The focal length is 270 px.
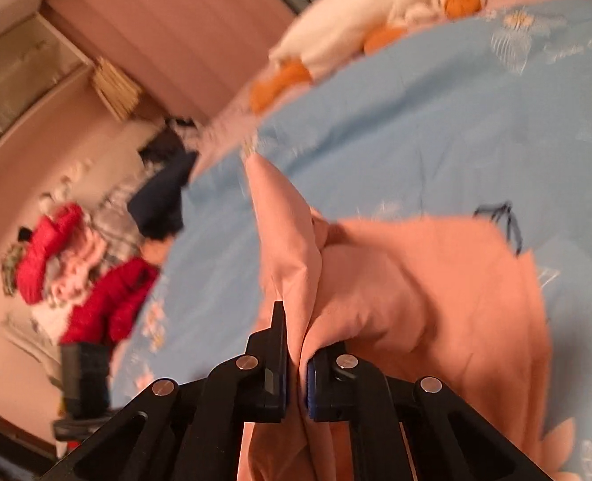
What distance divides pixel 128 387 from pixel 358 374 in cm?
57.6

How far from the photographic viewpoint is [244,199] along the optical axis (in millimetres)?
549

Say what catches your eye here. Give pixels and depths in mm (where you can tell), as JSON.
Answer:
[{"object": "pink garment", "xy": [428, 312]}, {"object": "bedspread", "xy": [428, 133], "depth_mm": 289}]

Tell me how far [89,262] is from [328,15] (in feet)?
3.09

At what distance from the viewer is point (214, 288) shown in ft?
1.39

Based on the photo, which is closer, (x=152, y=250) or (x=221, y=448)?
(x=221, y=448)

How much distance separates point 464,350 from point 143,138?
1.55 meters

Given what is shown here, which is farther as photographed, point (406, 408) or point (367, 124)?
point (367, 124)

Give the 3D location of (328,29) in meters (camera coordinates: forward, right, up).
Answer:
(0.433, 0.068, 0.432)

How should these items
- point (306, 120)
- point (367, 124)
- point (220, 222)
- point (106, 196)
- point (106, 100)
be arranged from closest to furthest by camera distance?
point (367, 124), point (306, 120), point (220, 222), point (106, 196), point (106, 100)

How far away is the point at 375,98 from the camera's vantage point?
0.35m

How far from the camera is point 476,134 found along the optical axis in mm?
235

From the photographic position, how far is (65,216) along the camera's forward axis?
67.5 cm

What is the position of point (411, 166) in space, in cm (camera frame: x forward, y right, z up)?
(28.4, 13.2, 8.4)

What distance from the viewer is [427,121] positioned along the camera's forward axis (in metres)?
0.30

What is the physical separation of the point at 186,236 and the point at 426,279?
24.60 inches

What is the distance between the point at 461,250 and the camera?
0.16 m

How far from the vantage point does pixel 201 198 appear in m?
0.69
